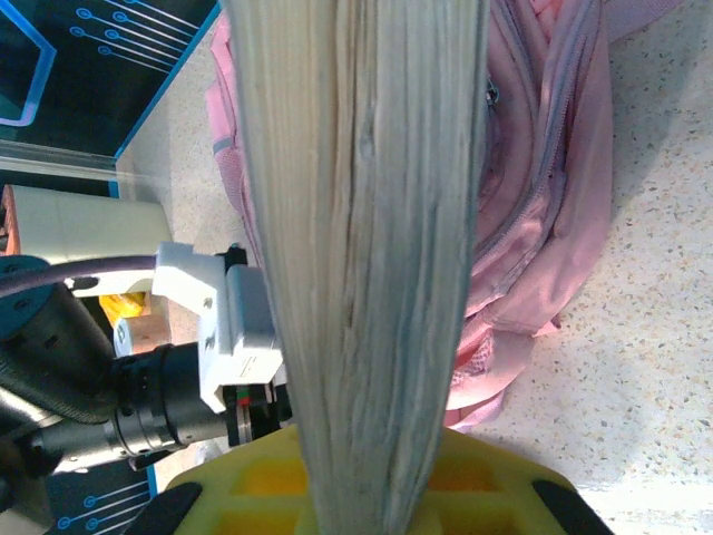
Input: Find the distance between the spot at x=608, y=460 and the camera.
A: 26.4 cm B: 52.4 cm C: 13.3 cm
Output: A
Input: If I'm looking through this camera, how far away is the spot at x=574, y=125?
A: 13.4 cm B: 23.7 cm
Output: B
Input: The spot at x=22, y=251 — depth?
A: 468.0 cm B: 227.7 cm C: 53.9 cm D: 110.8 cm
Output: C
Input: Hey, which is nearer the camera, the spot at x=654, y=305 or the spot at x=478, y=451?
A: the spot at x=478, y=451 B: the spot at x=654, y=305
Output: A
Input: What is the depth value of the spot at x=414, y=392?
A: 6.0 cm B: 3.2 cm C: 11.2 cm
Output: A
Input: What's the z-distance of the spot at x=156, y=366 from the camera?
A: 17.2 cm B: 24.1 cm
Output: B
